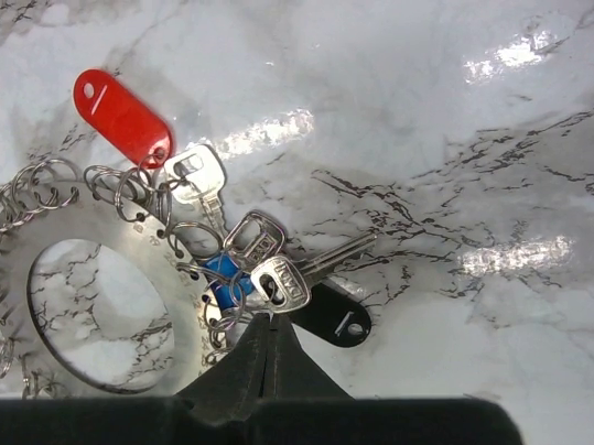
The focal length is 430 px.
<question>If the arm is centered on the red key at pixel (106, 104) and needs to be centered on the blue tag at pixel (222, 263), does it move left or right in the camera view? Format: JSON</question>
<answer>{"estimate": "right"}</answer>
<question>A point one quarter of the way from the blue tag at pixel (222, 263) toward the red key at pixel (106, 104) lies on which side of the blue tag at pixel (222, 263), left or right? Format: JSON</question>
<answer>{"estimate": "left"}</answer>
